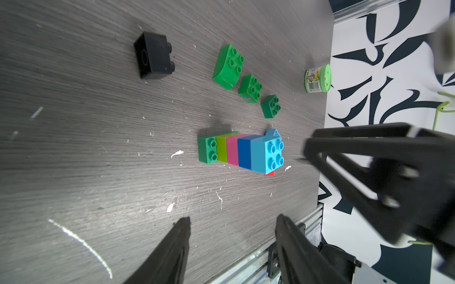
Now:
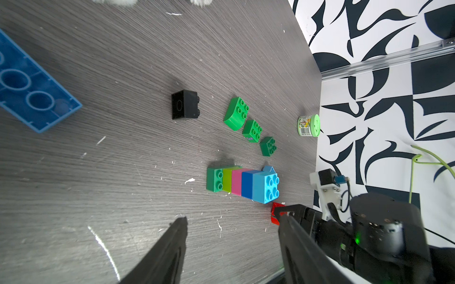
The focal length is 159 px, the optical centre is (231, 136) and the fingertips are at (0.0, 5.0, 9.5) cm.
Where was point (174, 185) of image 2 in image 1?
[157, 160]
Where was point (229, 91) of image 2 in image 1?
[216, 39]
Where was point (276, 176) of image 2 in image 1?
[279, 140]
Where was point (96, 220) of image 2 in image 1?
[58, 211]
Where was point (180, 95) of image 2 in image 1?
[142, 41]
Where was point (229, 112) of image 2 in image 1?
[219, 66]
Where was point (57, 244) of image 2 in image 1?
[9, 244]
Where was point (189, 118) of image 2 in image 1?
[162, 75]
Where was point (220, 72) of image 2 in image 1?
[202, 10]
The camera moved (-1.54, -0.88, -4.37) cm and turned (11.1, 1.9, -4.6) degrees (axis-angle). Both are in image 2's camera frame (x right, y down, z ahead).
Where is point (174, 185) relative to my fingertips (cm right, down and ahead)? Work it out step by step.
In image 1: (157, 160)
Lens distortion: small
Corrected for the turn = (157, 160) rotated by (-11.1, -1.9, 4.6) degrees = (144, 187)
Parallax in x = 144 − 174 = -30 px
Pixels from centre = 144 − 231 = -87 px
Depth = (focal length × move right − pixels from centre × move ahead) ÷ parallax = (159 × (-1.54) − (-87) × (-4.37)) ÷ (-30) = (-244.86 − 380.19) ÷ (-30) = -625.05 ÷ (-30) = 20.8 cm
Right of the camera ≈ -7.5 cm
Down from the camera ≈ 6.0 cm
Offset = (right, down, depth) − fingertips = (-7.5, 6.0, 20.8) − (0.0, 5.0, 9.5) = (-7.5, 1.0, 11.3) cm
Between the fingers? no
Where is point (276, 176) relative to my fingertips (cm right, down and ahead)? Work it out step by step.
In image 1: (279, 140)
Lens distortion: small
Corrected for the turn = (279, 140) rotated by (-11.1, -1.9, 4.6) degrees = (273, 175)
Parallax in x = 273 − 276 = -3 px, too small to triangulate
Depth by eye ≈ 21.5 cm
Right of the camera ≈ 6.0 cm
Down from the camera ≈ 5.0 cm
Offset = (right, down, depth) − fingertips = (6.0, 5.0, 21.5) − (0.0, 5.0, 9.5) = (6.0, 0.0, 12.0) cm
Between the fingers? no
